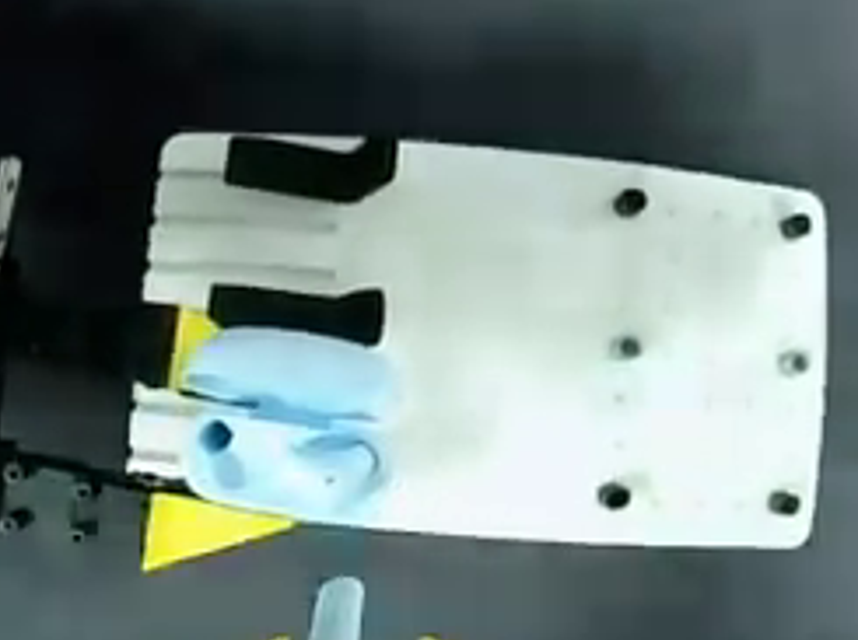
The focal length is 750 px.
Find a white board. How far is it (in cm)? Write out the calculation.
Location: (516, 285)
Edge pixels: (471, 536), (498, 153)
Size in the image = √((498 − 471)² + (536 − 153)²) = 384 px
Real size ≈ 15.8 cm
Depth = focal length × real size ÷ size in the image = 750 × 15.8 ÷ 384 = 30.9 cm
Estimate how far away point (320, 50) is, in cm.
30.7
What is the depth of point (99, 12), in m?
0.31
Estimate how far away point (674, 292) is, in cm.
29.1
